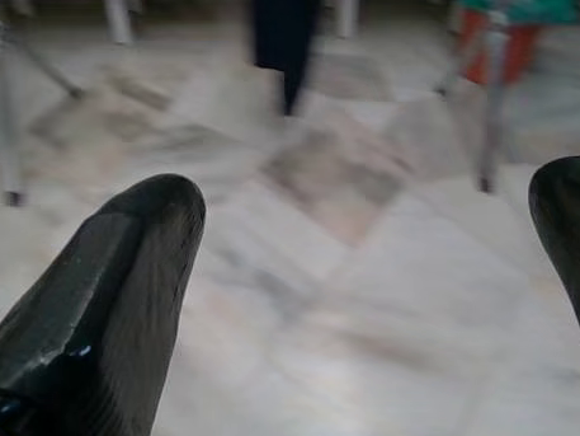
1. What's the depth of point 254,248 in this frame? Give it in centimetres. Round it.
101 cm
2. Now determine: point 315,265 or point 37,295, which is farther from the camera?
point 315,265
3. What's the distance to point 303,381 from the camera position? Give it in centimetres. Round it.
85 cm
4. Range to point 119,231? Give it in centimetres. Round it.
7 cm
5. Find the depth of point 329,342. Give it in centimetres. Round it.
89 cm
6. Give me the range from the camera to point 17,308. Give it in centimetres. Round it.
6 cm
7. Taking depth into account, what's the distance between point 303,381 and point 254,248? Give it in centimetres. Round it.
28 cm
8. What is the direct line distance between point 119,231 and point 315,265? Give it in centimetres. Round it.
92 cm
